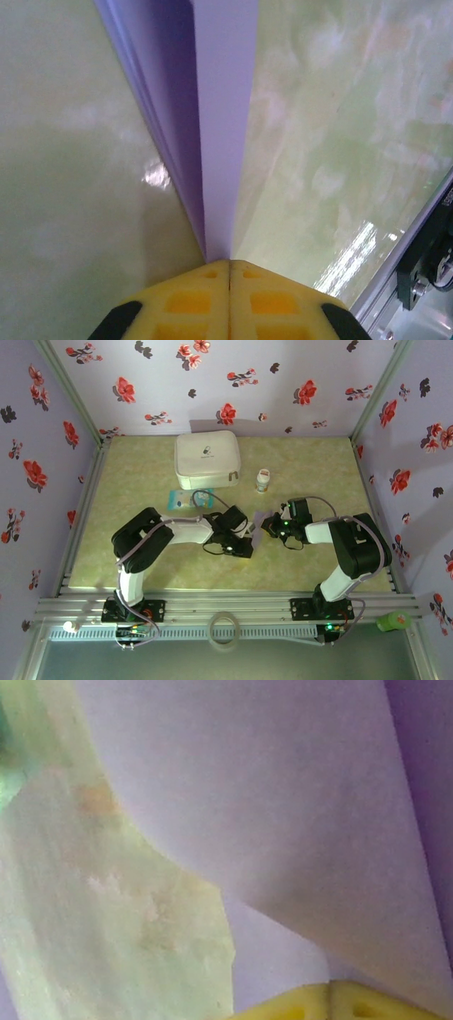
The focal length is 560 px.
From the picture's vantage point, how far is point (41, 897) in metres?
0.313

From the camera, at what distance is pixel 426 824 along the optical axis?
66mm

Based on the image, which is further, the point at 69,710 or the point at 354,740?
the point at 69,710

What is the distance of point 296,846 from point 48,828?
0.681 feet

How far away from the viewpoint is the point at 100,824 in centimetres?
18.3

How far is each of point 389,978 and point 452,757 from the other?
0.101ft

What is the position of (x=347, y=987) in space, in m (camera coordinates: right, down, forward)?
(0.019, 0.022, 0.088)

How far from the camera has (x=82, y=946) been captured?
0.873 feet

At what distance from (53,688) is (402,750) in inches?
5.57

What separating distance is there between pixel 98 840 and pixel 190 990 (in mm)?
59

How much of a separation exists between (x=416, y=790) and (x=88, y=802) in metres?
0.139

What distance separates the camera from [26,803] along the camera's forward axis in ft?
0.891

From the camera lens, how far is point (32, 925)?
378 millimetres

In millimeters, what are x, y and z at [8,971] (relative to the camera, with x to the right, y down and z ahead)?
(-218, 122, 625)

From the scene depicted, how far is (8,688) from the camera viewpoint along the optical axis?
23.0cm

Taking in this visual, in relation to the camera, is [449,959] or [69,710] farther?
[69,710]

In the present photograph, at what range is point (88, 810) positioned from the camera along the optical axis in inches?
7.47

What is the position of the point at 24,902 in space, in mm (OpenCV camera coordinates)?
(-122, 31, 371)

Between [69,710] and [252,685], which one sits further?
[69,710]

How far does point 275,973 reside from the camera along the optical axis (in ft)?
0.358

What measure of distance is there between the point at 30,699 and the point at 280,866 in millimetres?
172
